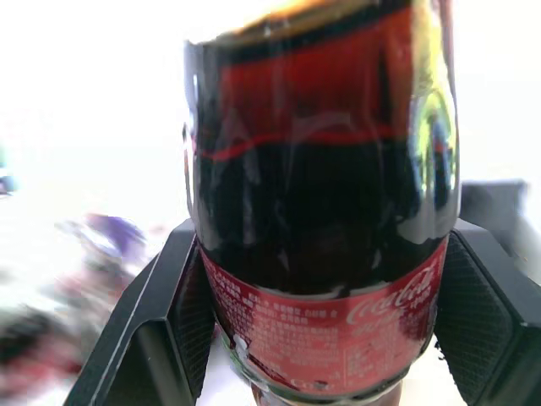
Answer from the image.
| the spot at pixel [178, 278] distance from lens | 6.2 cm |
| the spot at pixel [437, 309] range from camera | 7.2 cm |
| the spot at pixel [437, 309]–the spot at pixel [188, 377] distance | 5.4 cm |
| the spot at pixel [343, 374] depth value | 6.0 cm |
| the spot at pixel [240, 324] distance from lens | 6.3 cm |
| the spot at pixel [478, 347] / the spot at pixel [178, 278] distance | 5.8 cm |
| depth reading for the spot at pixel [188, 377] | 6.4 cm |
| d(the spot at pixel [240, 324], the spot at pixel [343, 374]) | 2.1 cm |
